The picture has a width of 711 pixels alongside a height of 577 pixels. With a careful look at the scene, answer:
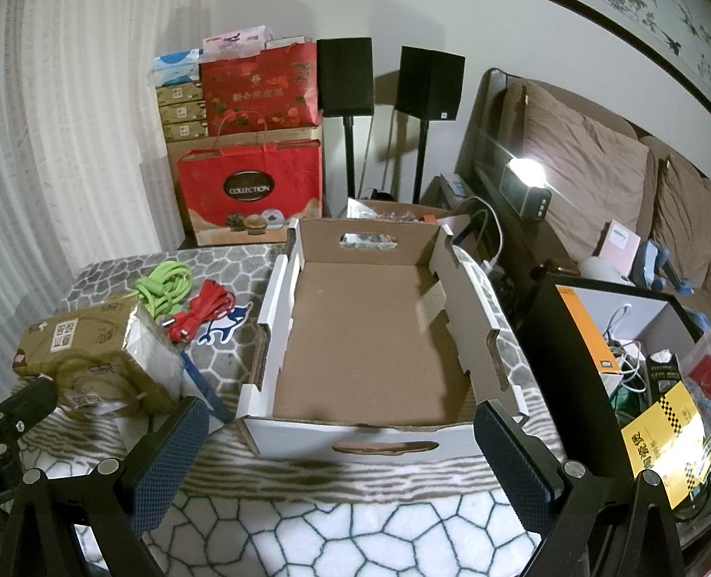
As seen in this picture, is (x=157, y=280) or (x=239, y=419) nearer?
(x=239, y=419)

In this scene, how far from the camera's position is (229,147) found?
653 millimetres

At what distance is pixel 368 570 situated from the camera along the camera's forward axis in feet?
0.47

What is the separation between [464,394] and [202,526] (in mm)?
235

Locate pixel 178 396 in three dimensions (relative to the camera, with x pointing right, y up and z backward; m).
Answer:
(-0.152, -0.092, -0.233)

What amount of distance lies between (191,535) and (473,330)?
278 mm

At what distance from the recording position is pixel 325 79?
670mm

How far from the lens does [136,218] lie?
54.0 cm

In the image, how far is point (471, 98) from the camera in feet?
3.09

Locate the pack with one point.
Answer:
[90, 357]

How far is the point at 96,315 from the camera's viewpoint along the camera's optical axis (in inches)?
6.79

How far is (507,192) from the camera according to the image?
0.66 meters

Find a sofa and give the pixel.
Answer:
[635,186]

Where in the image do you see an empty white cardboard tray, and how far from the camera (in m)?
(365,341), 0.299 m

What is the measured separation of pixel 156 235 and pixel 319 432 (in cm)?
64.2

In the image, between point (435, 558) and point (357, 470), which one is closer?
point (435, 558)

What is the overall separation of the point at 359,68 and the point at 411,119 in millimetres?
395

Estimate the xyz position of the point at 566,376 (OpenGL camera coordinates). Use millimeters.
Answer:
(216, -85, -264)

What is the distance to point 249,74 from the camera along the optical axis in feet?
1.93

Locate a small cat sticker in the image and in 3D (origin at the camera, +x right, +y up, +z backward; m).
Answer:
(225, 326), at (-0.134, -0.038, -0.309)

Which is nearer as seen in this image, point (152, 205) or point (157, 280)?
point (157, 280)
